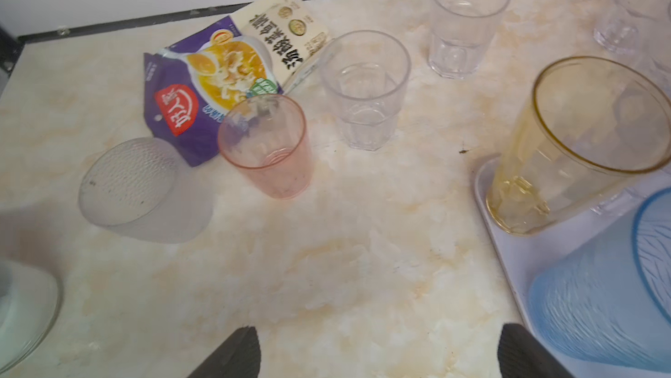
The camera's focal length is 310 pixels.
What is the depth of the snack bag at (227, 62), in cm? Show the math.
True span ~ 23.2 cm
Edge pixels: (151, 129), (299, 1)
Apparent span = sqrt((299 - 151)**2 + (129 - 1)**2) = 196 px
Distance from the camera = focal length * true span / apparent span = 310 * 23.2 / 196 = 36.7 cm
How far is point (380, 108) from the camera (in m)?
0.270
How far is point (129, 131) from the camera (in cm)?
35.5
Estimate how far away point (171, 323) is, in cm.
26.1
